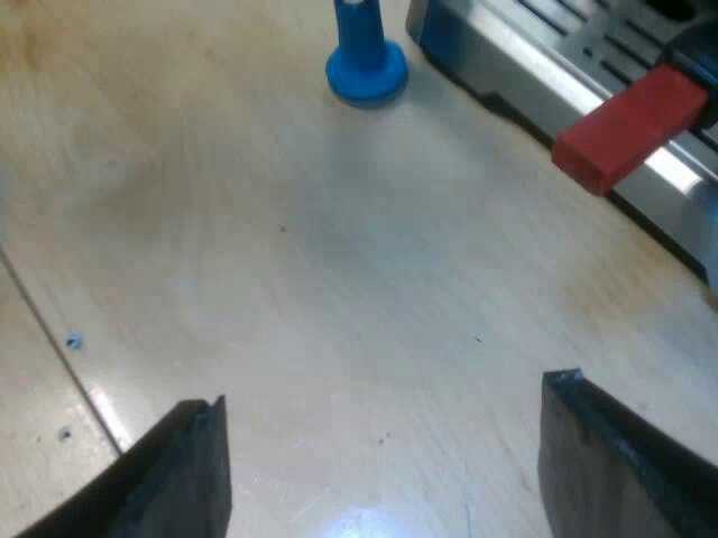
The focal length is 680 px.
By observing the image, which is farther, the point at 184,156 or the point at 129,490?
the point at 184,156

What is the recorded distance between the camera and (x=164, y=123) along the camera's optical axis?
44.1 cm

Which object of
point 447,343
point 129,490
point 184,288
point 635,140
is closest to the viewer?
point 129,490

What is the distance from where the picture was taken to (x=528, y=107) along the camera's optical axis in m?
0.381

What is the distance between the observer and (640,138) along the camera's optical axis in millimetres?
216

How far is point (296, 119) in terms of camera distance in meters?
0.434

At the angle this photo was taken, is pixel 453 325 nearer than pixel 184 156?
Yes

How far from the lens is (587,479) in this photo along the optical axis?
0.327ft

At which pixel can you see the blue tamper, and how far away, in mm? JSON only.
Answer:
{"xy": [366, 57], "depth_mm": 411}

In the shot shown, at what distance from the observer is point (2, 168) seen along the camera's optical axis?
1.428ft

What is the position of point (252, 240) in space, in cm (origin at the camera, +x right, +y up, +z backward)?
(-6.7, 2.4, -39.7)

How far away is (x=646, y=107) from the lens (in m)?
0.221

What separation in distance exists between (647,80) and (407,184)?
192 mm

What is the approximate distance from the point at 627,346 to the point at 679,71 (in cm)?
16.3

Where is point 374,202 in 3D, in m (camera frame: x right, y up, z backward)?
(0.003, 0.046, -0.401)

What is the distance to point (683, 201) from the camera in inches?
12.89

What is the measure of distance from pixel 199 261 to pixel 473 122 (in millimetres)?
185

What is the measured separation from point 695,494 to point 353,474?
0.891 ft
